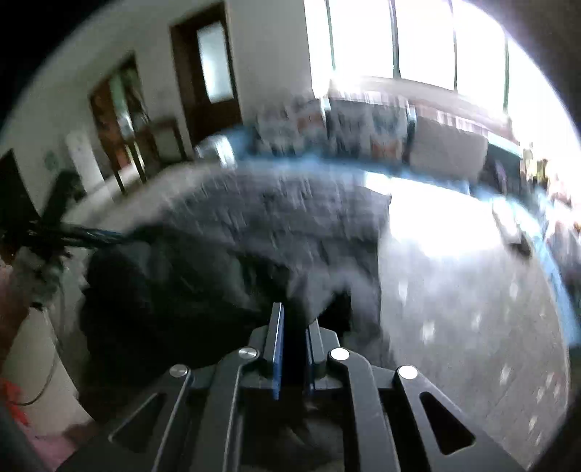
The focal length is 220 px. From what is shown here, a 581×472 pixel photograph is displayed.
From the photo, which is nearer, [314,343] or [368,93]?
[314,343]

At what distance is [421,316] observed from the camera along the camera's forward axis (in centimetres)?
23.3

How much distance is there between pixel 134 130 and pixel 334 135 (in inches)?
96.04

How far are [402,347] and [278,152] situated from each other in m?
1.51

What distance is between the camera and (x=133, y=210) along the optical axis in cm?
47.8

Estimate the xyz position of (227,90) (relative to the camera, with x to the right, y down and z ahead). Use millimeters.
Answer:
(-615, -1511, 1663)

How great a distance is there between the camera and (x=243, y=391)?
0.204 feet

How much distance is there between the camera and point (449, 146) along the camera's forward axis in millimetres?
1046

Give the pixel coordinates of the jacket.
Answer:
(225,254)

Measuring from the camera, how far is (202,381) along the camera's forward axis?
64 mm

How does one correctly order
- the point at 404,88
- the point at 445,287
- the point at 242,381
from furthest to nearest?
the point at 404,88 → the point at 445,287 → the point at 242,381

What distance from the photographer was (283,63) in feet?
4.09

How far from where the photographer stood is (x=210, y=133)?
6.421 ft

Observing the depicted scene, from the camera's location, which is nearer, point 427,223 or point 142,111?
point 427,223

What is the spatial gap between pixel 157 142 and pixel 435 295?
2908mm

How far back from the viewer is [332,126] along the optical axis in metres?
1.34

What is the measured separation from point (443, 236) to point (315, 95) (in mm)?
1461

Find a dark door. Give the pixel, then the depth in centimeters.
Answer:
[211, 72], 159.9 centimeters

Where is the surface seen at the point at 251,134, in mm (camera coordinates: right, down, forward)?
(-300, -851, 1472)
